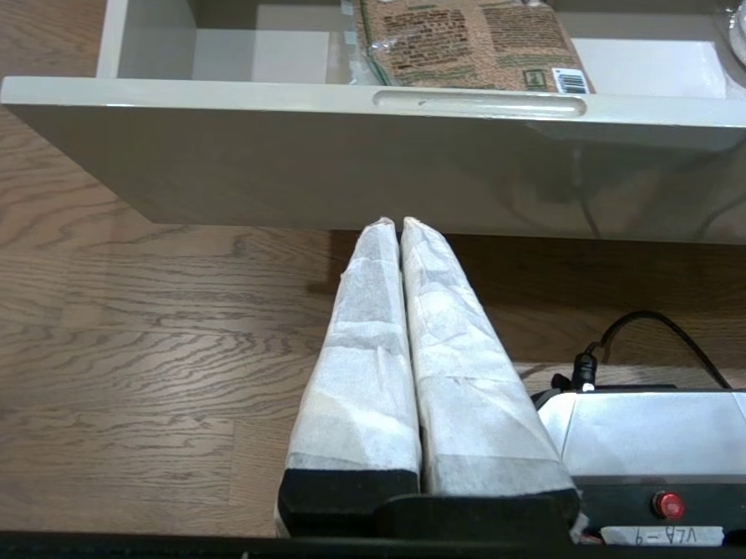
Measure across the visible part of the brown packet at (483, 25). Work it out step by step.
True span ≈ 18.8 cm
Endpoints: (356, 27), (561, 25)
Apparent span = √((561 − 356)² + (27 − 25)²) = 205 px
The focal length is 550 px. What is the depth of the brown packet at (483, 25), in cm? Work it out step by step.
Depth = focal length × true span / apparent span = 550 × 18.8 / 205 = 50.4 cm
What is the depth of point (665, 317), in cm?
90.8
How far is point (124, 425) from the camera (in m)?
0.872
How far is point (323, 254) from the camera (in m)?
0.938
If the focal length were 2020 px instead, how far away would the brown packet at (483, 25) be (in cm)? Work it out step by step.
Depth = focal length × true span / apparent span = 2020 × 18.8 / 205 = 185.2 cm
